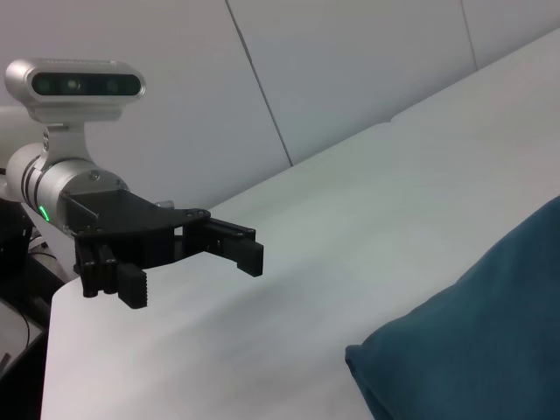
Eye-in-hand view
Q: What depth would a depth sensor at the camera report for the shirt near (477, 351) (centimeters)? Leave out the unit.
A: 36.7
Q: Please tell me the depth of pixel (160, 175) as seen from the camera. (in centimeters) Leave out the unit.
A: 84.0
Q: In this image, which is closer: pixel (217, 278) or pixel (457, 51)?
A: pixel (217, 278)
